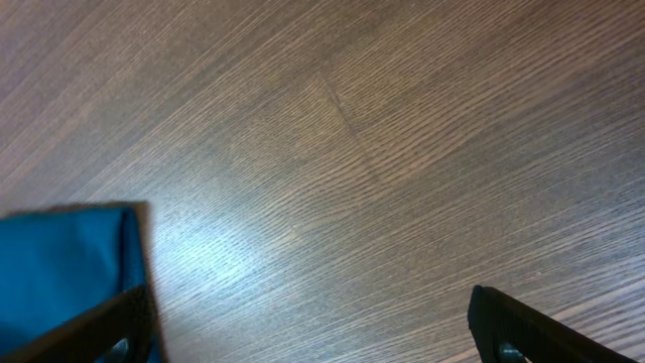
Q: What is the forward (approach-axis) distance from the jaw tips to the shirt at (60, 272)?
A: 18.2 cm
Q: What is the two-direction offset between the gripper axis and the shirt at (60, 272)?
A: Left by 26.0 cm, down by 14.7 cm
